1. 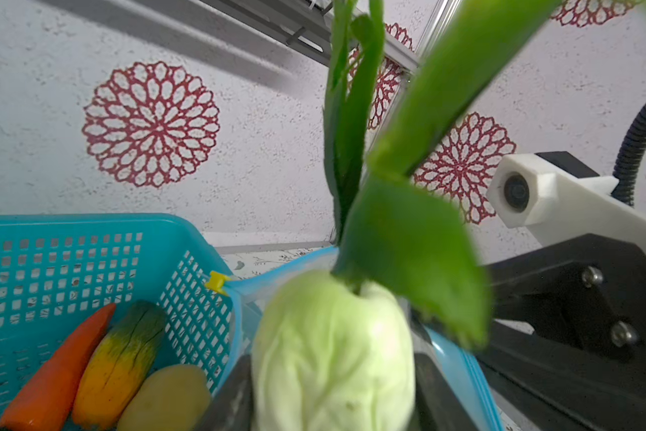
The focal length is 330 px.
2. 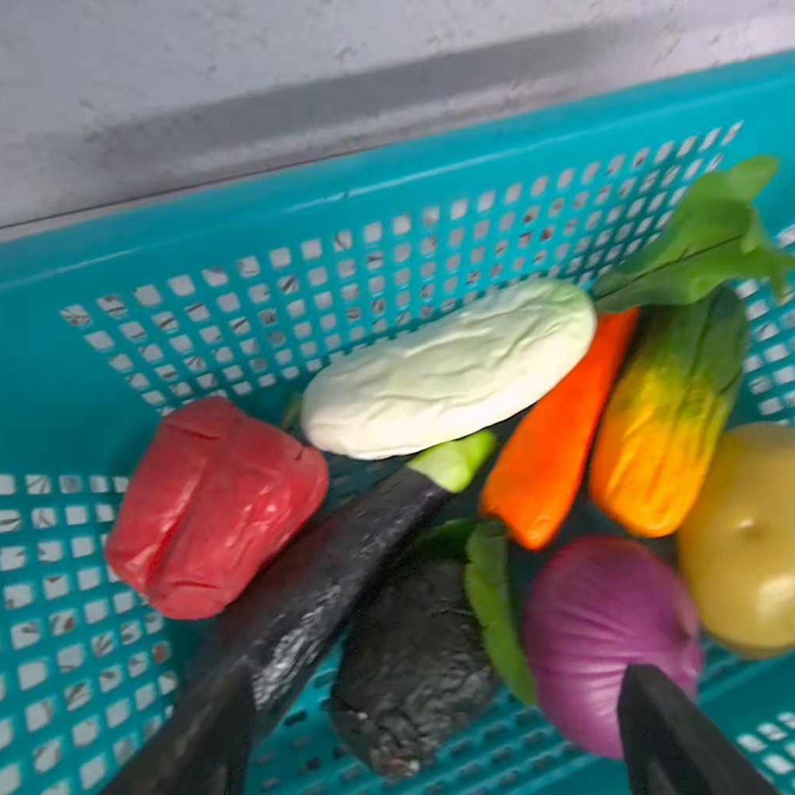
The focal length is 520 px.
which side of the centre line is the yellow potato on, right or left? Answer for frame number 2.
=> Right
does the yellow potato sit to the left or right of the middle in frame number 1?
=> Left
